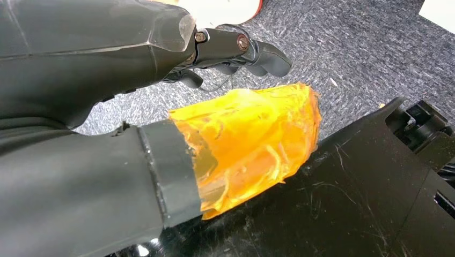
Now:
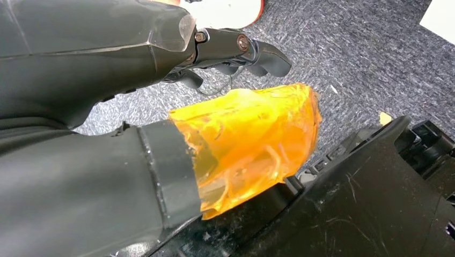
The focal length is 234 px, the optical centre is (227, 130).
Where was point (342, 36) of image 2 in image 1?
[341, 28]
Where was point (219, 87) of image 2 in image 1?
[219, 83]
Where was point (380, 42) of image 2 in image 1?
[379, 33]
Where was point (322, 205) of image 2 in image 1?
[309, 171]
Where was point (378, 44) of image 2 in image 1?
[377, 35]
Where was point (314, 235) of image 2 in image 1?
[300, 196]
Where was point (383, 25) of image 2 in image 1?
[382, 17]
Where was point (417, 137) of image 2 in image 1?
[412, 119]
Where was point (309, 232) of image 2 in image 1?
[295, 194]
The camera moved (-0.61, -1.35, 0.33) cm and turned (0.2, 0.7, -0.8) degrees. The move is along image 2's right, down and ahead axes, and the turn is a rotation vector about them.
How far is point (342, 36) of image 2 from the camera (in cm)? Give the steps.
Match in image 1: (341, 28)
Lens distortion: small
Without the rotation = (341, 28) rotated by (-0.2, -0.7, 0.8) degrees = (339, 31)
Parallax in y = 31 - 36 = -5 px, too small to triangulate
Depth ~ 62.3 cm
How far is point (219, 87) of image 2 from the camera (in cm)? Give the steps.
Match in image 1: (219, 83)
Lens distortion: small
Without the rotation = (219, 83) rotated by (-0.2, -0.7, 0.8) degrees = (217, 84)
Parallax in y = 84 - 87 = -3 px, too small to triangulate
Depth ~ 85.7 cm
